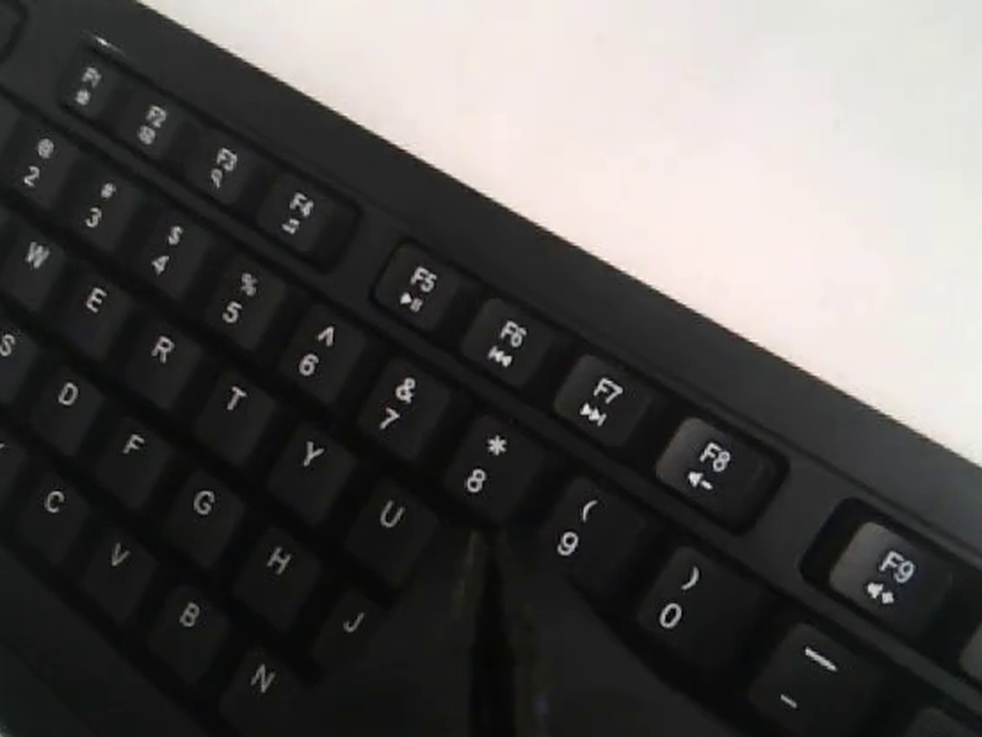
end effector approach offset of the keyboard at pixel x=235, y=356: 0.059 m.
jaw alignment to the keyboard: Left 0.047 m; up 0.021 m.
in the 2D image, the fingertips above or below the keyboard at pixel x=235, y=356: Below.
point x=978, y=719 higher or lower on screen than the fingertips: Lower.
